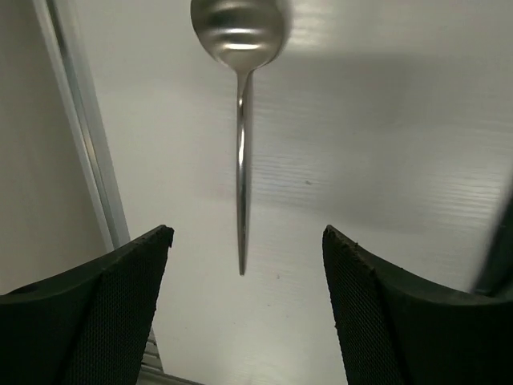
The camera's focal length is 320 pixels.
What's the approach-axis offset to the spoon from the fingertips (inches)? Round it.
Roughly 3 inches ahead of the tips.
